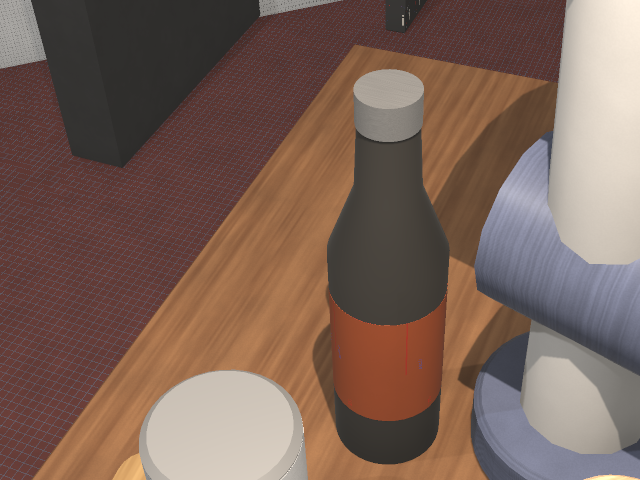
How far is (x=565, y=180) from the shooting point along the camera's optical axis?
1.346 ft

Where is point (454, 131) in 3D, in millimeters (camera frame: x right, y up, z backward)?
(106, 86, -780)

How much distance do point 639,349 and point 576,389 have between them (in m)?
0.07

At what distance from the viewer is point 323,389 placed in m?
0.60

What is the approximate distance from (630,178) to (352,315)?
0.15 metres

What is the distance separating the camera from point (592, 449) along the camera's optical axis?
0.51m

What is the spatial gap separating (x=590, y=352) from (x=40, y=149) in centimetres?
204.7

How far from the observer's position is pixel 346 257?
0.46 m

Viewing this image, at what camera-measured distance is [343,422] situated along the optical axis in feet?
1.81

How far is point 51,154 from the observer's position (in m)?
2.32

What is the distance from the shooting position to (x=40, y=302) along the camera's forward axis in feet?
6.43

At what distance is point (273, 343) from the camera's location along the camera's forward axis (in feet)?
2.05

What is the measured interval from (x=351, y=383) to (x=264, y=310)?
14.2 centimetres

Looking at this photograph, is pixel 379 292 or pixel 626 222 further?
pixel 379 292

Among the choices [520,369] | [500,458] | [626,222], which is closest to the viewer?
[626,222]

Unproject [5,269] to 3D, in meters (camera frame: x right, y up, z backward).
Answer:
(-0.647, -0.061, -2.035)

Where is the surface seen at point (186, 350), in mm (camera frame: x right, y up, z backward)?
(-84, -70, -623)

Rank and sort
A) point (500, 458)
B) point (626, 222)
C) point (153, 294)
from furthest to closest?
point (153, 294), point (500, 458), point (626, 222)

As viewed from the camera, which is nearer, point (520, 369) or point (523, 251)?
point (523, 251)

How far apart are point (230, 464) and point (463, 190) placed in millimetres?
358

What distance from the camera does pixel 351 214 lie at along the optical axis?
0.46 meters
